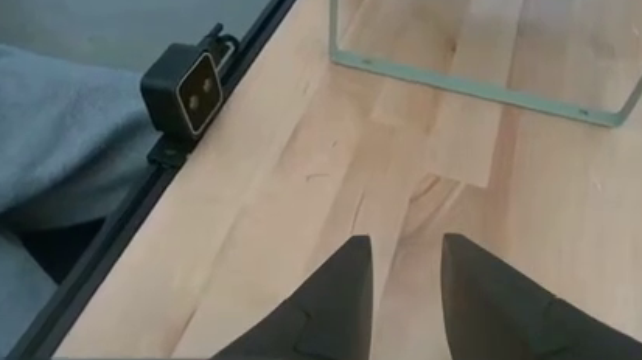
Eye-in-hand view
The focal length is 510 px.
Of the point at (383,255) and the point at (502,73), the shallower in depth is the point at (383,255).
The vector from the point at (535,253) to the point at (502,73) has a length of 6.6 in.
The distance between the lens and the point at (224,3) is 76.1 in.
